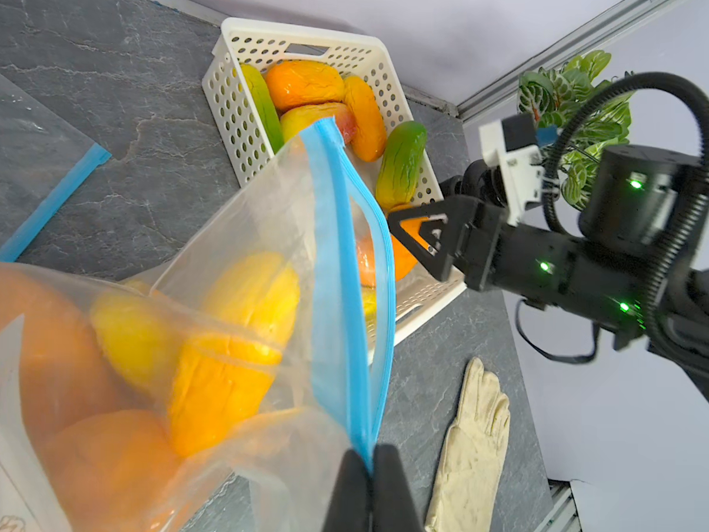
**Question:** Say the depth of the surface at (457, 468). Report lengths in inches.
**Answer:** 21.8 inches

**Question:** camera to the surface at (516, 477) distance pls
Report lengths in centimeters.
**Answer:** 65.9 centimeters

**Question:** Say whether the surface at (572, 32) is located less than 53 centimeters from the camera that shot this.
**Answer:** nope

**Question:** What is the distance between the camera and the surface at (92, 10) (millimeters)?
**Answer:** 372 millimeters

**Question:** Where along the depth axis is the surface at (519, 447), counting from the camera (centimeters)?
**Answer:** 68.1 centimeters

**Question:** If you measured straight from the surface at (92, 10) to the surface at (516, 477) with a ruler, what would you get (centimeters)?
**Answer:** 80.7 centimeters

